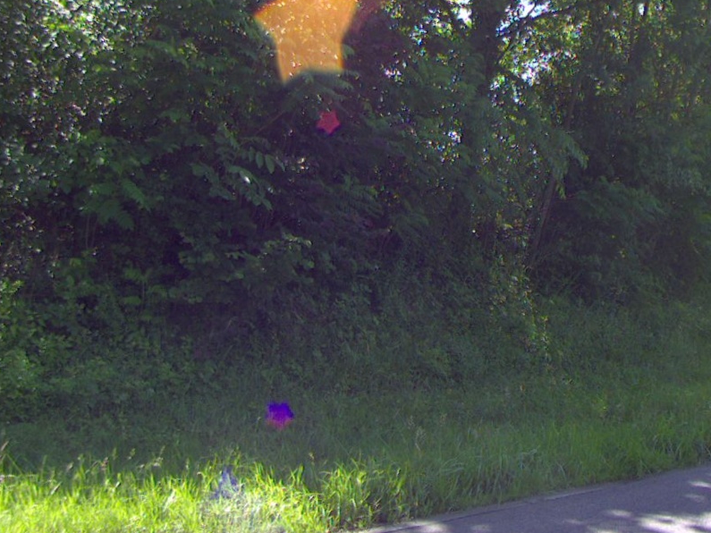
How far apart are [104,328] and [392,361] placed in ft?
10.4

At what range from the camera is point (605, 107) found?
13.2m

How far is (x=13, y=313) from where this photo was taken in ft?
26.4

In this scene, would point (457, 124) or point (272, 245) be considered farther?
point (457, 124)

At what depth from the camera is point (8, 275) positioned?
8240 millimetres

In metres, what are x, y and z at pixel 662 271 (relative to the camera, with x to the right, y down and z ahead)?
(5.75, 0.08, 16.97)

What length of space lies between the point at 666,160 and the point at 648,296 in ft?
9.39

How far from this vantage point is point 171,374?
818 centimetres

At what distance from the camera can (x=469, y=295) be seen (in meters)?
11.9

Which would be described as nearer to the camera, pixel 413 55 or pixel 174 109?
pixel 174 109

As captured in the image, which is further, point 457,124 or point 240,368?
point 457,124

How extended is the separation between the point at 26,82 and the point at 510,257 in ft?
25.7

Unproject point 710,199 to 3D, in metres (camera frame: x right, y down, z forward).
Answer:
(5.86, -1.07, 14.97)

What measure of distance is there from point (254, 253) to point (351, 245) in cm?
276

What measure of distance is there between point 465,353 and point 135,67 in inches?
196

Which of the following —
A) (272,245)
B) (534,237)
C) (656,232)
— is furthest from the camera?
(656,232)

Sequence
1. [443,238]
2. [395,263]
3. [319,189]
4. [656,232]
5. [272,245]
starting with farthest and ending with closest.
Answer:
1. [656,232]
2. [443,238]
3. [395,263]
4. [319,189]
5. [272,245]

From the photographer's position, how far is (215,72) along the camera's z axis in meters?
8.07

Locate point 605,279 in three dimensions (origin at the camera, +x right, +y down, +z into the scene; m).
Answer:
(4.38, 0.21, 15.79)

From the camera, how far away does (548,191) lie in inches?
564

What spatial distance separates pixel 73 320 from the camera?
8.29m

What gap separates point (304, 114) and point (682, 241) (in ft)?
36.3

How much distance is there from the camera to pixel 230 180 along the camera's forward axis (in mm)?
9650
